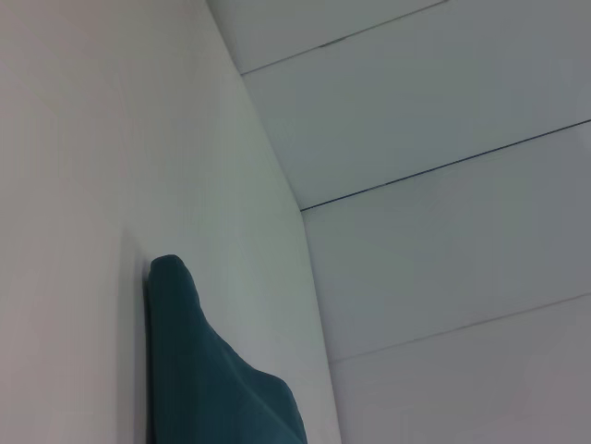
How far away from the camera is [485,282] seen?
1.013 metres

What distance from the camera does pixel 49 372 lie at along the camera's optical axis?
0.243m

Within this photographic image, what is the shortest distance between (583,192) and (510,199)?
0.125 metres

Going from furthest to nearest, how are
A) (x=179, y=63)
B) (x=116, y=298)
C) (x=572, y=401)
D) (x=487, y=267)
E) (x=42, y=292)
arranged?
1. (x=487, y=267)
2. (x=572, y=401)
3. (x=179, y=63)
4. (x=116, y=298)
5. (x=42, y=292)

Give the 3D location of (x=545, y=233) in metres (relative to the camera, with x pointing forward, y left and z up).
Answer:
(1.027, -0.463, -0.014)

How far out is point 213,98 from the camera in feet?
2.383

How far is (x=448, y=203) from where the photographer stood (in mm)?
1134

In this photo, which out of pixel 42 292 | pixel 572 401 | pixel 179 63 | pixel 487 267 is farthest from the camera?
pixel 487 267

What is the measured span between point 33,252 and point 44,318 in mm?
31

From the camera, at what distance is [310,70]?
98.1 cm

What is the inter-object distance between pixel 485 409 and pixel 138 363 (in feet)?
2.360

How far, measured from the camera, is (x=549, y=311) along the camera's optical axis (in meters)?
0.945

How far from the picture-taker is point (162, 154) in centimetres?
46.8

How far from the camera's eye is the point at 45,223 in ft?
0.899

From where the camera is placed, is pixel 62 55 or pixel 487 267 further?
pixel 487 267

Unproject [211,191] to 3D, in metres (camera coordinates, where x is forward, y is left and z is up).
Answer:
(0.584, 0.081, 0.035)

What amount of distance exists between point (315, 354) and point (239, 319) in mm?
400

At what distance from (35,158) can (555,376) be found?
85.1 centimetres

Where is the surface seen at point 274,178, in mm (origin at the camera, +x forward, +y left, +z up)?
(1026, 27, 86)

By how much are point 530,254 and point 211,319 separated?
737 mm

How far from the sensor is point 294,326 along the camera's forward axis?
2.664 ft

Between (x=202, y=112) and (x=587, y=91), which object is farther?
(x=587, y=91)

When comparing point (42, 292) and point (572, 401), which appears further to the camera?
point (572, 401)
